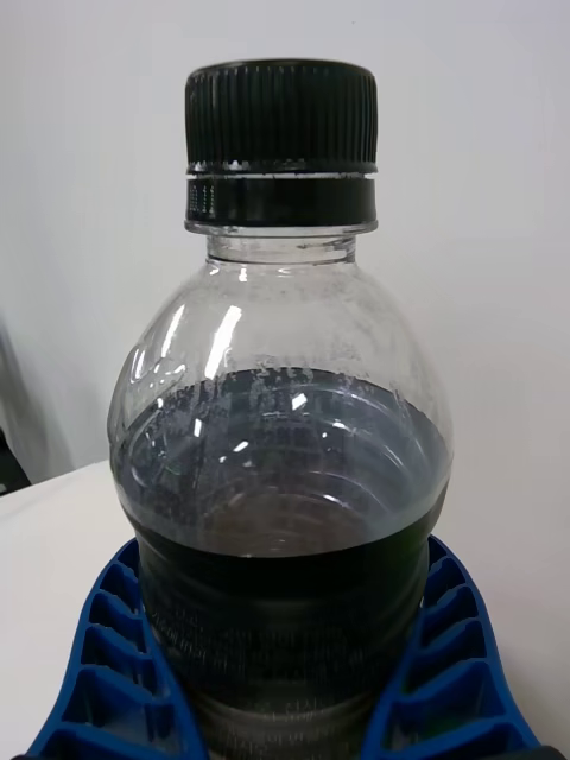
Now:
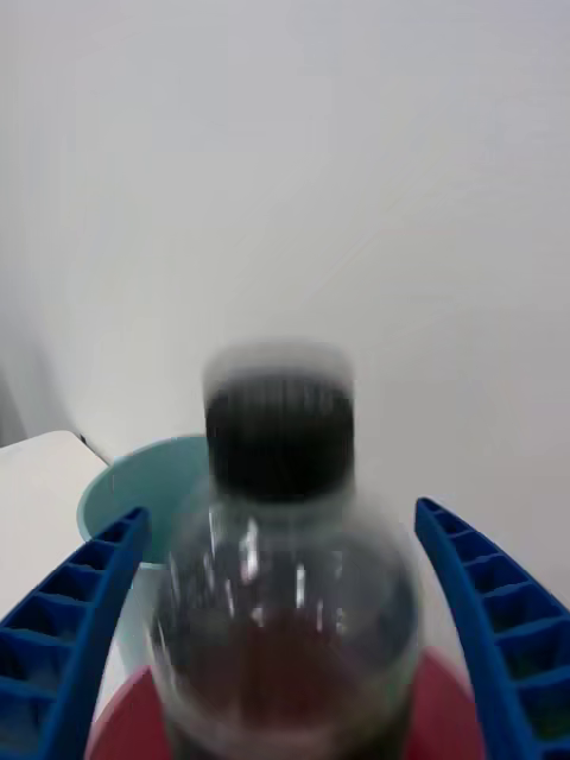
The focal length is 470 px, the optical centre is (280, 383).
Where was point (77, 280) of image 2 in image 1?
[130, 326]
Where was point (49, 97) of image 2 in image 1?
[109, 179]
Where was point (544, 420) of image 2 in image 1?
[503, 429]
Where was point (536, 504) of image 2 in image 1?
[504, 495]
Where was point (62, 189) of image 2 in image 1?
[118, 251]
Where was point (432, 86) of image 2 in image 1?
[406, 189]
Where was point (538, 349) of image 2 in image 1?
[493, 376]
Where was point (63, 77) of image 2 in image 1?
[122, 165]
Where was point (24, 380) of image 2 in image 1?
[76, 413]
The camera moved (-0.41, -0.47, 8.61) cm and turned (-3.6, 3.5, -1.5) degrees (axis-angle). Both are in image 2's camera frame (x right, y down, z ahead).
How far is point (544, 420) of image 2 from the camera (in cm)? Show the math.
Match in image 1: (503, 429)
Lens distortion: small
With the camera's turn undone = (503, 429) rotated by (3.6, -3.5, 1.5) degrees = (467, 404)
Disparity in x = 467 − 544 = -77 px
Pixels from centre = 467 − 280 = 187 px
Depth = (focal length × move right − pixels from centre × move ahead) ÷ disparity = (470 × (-0.41) − 187 × 8.61) ÷ (-77) = (-192.7 − 1610.07) ÷ (-77) = -1802.77 ÷ (-77) = 23.4 cm
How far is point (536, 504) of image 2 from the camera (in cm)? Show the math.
Match in image 1: (504, 495)
Lens distortion: small
With the camera's turn undone = (504, 495) rotated by (3.6, -3.5, 1.5) degrees = (465, 467)
Disparity in x = 465 − 536 = -71 px
Pixels from centre = 465 − 280 = 185 px
Depth = (focal length × move right − pixels from centre × move ahead) ÷ disparity = (470 × (-0.41) − 185 × 8.61) ÷ (-71) = (-192.7 − 1592.85) ÷ (-71) = -1785.55 ÷ (-71) = 25.1 cm
